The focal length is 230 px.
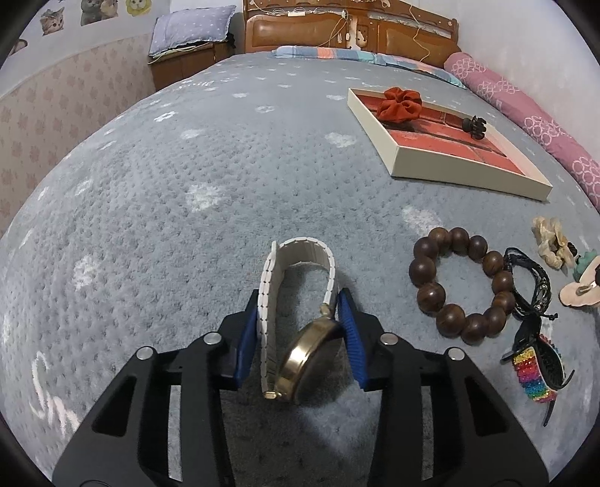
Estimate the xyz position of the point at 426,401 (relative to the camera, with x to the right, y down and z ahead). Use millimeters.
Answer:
(67, 86, 86)

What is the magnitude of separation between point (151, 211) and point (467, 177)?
1.061 feet

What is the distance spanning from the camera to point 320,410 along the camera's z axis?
88mm

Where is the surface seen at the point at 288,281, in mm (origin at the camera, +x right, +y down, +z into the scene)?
(-7, 26, 138)

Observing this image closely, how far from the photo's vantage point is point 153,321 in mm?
110

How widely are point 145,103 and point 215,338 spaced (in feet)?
2.481

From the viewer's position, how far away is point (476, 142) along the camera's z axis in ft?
1.032

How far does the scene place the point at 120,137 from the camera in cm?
30.7

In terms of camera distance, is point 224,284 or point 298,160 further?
point 298,160

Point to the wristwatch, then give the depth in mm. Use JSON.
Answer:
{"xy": [300, 337], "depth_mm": 91}

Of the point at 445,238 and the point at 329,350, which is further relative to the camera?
the point at 445,238

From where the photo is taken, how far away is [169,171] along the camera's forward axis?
0.692ft

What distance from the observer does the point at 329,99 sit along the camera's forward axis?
1.299 feet

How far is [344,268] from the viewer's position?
5.73 inches

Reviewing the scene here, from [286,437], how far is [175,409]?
5.6 cm

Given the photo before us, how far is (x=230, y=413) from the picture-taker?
0.270ft

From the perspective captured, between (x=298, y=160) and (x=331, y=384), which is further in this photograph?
(x=298, y=160)

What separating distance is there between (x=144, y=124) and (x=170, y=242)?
0.351 meters
